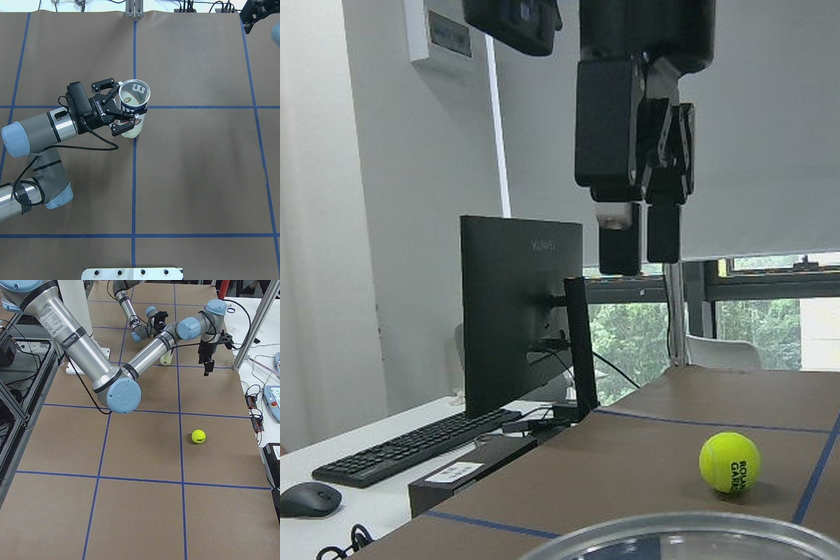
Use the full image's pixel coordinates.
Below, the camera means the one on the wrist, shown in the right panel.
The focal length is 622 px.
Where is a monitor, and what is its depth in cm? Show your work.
Location: (522, 312)
Edge pixels: (520, 219), (524, 396)
Size in pixels = sqrt((524 - 520)^2 + (396 - 219)^2) = 177 px
Real size: about 31.6 cm
Distance = focal length * real size / size in pixels = 622 * 31.6 / 177 = 111.0 cm
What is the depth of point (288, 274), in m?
2.29
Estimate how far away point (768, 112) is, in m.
2.42
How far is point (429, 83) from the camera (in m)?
2.44
